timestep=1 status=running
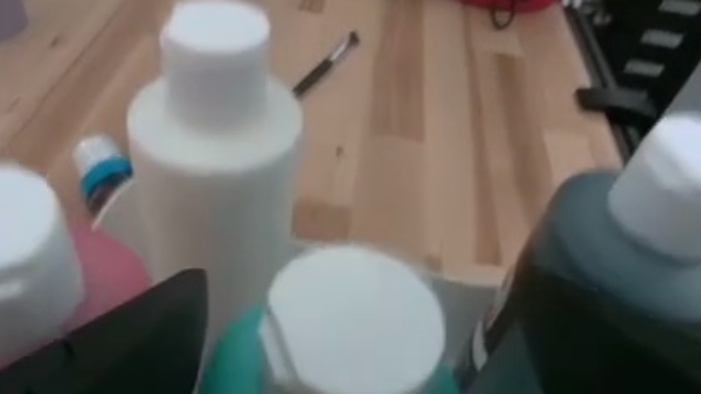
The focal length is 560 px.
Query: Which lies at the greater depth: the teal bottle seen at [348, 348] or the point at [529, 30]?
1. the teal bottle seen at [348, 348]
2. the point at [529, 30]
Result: 2
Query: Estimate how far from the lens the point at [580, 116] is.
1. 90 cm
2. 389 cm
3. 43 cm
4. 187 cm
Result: 3
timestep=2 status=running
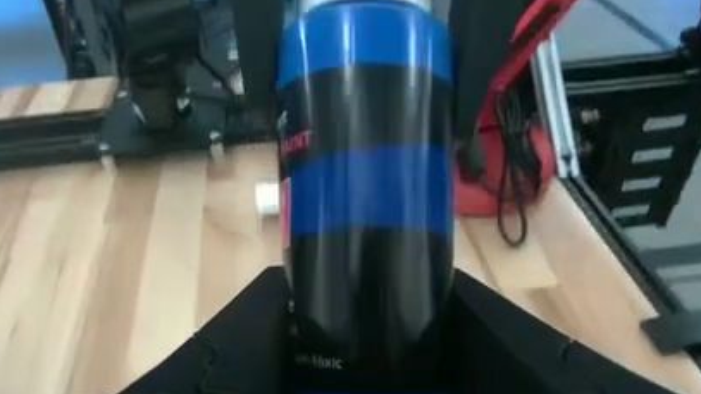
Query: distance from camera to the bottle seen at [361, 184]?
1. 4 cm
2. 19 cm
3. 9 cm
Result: 3
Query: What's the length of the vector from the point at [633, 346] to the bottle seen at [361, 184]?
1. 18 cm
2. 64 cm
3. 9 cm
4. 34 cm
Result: 4
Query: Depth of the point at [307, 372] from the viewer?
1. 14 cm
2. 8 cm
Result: 2
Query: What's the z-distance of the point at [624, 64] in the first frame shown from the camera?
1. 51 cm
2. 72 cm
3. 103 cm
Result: 2
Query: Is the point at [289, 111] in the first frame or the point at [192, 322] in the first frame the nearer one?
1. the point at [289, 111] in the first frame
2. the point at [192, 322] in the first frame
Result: 2
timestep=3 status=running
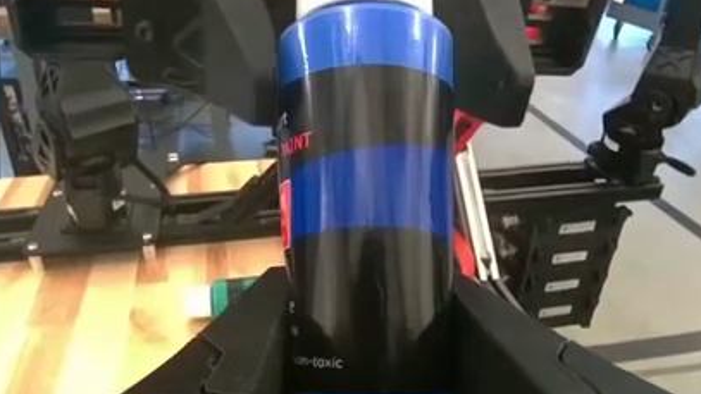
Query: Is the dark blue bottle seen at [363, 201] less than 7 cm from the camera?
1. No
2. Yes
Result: 1
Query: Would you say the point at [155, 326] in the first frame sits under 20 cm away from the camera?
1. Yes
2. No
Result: 1
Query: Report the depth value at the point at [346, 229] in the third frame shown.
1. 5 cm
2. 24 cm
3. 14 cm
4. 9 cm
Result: 4
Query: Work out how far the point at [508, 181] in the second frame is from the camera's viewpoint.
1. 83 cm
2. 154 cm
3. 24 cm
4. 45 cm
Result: 4
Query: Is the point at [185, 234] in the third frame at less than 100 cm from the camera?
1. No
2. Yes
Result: 2
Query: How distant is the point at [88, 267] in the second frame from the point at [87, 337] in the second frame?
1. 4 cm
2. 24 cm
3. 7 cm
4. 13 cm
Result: 3
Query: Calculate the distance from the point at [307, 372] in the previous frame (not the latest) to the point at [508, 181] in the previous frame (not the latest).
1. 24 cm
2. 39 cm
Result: 2
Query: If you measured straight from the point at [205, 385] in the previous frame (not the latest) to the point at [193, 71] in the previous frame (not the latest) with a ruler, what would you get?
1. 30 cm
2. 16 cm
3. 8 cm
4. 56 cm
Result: 4
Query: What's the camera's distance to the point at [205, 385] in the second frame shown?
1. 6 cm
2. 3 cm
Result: 1
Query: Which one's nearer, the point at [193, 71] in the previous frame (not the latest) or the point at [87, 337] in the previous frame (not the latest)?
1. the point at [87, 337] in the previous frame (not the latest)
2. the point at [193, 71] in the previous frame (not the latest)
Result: 1
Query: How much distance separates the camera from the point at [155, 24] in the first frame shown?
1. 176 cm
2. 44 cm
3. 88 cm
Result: 2
